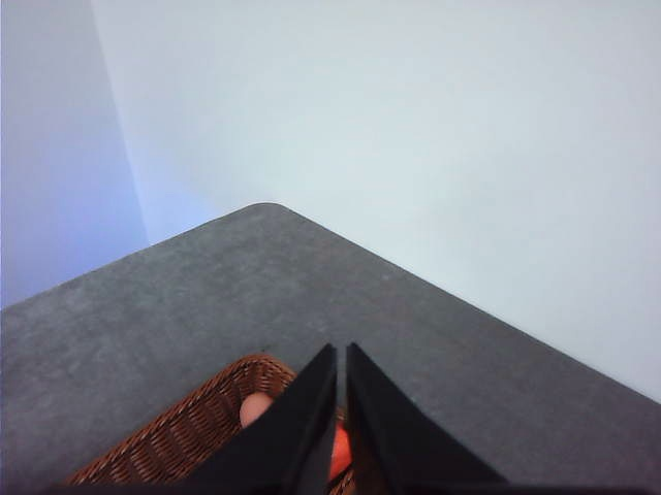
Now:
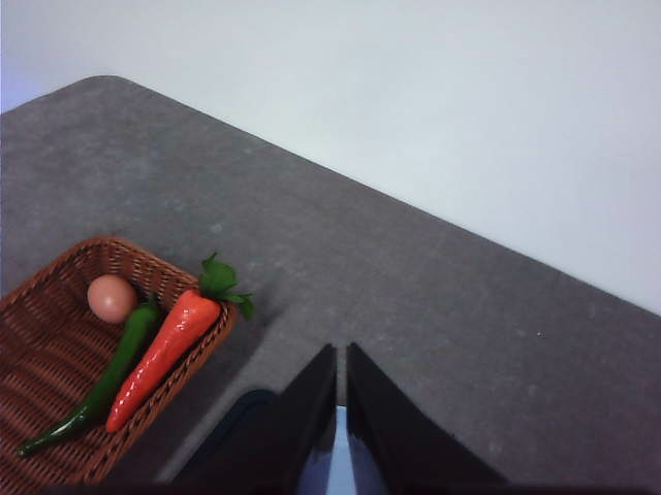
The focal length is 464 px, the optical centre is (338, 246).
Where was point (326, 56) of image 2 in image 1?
[471, 199]
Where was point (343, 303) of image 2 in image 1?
[482, 454]
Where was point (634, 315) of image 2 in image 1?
out of view
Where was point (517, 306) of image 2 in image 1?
out of view
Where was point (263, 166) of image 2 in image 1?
[400, 293]
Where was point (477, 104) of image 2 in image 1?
[636, 255]
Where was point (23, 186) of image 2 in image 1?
[194, 297]
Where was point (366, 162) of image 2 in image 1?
[505, 298]
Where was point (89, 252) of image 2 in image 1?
[246, 369]
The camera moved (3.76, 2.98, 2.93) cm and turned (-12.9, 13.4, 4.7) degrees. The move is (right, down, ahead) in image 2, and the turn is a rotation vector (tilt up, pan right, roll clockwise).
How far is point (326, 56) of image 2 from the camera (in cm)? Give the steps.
In image 1: (471, 199)
Lens distortion: small
With the camera's turn undone = (471, 199) rotated by (12.9, -13.4, -4.7) degrees = (354, 86)
Parallax in y = 86 − 56 = 30 px
Pixels from centre = 86 − 246 = -160 px
Depth = (focal length × move down − pixels from centre × move ahead) / parallax = (464 × 2.98 − (-160) × 2.93) / 30 = (1382.72 − (-468.8)) / 30 = 1851.52 / 30 = 61.7 cm
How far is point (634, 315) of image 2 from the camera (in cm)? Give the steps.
In image 1: out of view, so can't triangulate
Depth by eye ≈ 58.6 cm
